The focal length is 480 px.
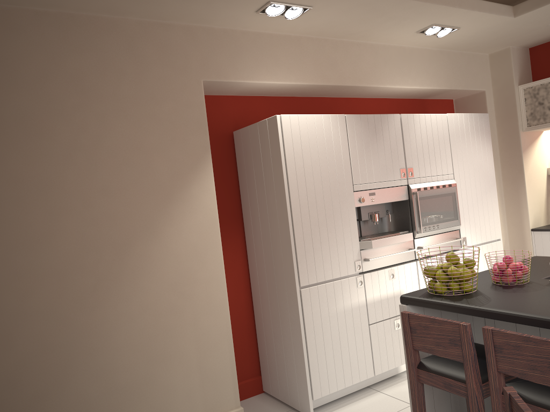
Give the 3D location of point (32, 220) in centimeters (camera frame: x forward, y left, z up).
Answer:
(288, 147, -11)

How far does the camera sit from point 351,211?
150 inches

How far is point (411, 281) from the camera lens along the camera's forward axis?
4.12m

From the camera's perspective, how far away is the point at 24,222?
9.37 feet

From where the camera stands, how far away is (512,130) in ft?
17.1

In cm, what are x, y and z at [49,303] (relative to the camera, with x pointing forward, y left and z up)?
(291, 137, -61)

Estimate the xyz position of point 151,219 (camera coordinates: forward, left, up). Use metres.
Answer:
(3.26, 0.84, -0.11)

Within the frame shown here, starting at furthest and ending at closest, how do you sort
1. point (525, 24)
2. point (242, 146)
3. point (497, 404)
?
point (525, 24)
point (242, 146)
point (497, 404)

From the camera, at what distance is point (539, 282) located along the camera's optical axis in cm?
264

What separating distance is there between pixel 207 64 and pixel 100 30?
767mm

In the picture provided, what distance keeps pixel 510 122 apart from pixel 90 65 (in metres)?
4.35

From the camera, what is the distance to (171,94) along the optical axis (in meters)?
3.38

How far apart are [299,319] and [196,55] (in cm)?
209

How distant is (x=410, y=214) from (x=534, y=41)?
101 inches

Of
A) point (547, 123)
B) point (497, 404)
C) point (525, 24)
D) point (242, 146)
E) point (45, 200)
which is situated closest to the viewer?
point (497, 404)

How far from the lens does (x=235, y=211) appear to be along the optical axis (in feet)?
13.4

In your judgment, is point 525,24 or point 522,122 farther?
point 522,122

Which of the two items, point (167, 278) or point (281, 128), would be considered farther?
point (281, 128)

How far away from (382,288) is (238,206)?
4.57 feet

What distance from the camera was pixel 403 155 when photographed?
13.6 feet

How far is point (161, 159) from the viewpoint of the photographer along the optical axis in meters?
3.32

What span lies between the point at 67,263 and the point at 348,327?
211cm

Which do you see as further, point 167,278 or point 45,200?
point 167,278
